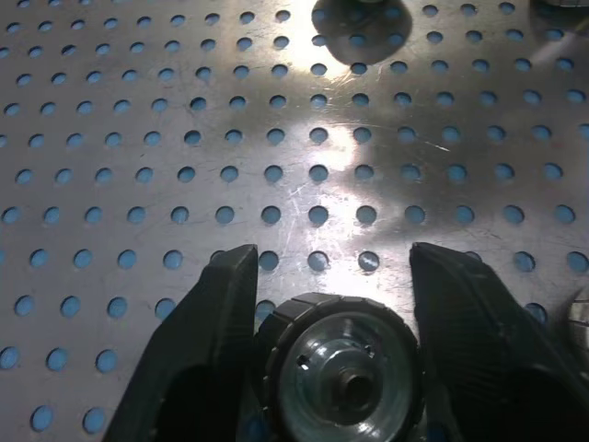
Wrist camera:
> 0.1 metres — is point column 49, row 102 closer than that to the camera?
no
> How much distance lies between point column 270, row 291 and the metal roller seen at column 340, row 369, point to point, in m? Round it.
About 0.04 metres, straight-line.
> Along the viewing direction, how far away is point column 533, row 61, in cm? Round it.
The camera is 15 centimetres from point column 533, row 61.
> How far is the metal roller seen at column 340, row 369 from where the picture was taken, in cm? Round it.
Somewhere near 8 centimetres.
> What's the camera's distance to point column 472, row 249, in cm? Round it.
That's 12 centimetres.
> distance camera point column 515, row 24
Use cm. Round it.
Around 16 centimetres.
